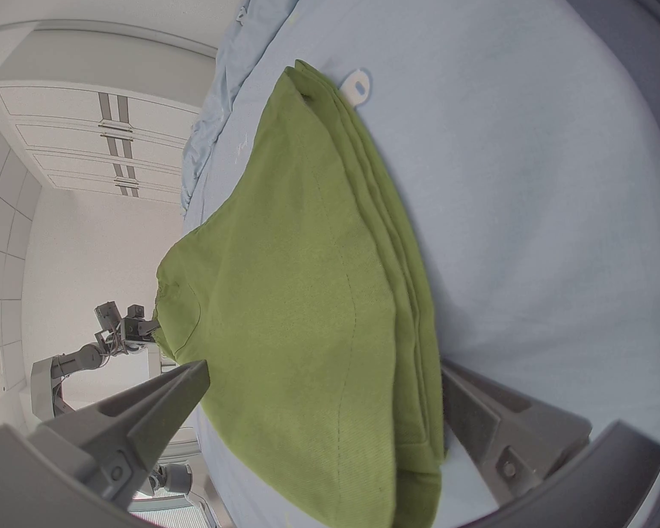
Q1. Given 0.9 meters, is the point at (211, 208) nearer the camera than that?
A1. yes

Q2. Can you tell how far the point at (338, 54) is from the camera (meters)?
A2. The camera is 0.130 meters from the point at (338, 54).

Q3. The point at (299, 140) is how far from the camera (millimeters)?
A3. About 130 millimeters from the camera.

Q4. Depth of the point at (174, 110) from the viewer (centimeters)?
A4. Roughly 90.6 centimeters.

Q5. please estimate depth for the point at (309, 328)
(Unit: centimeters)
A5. I'd estimate 11.2 centimeters.

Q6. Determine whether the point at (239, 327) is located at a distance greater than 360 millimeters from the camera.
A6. no

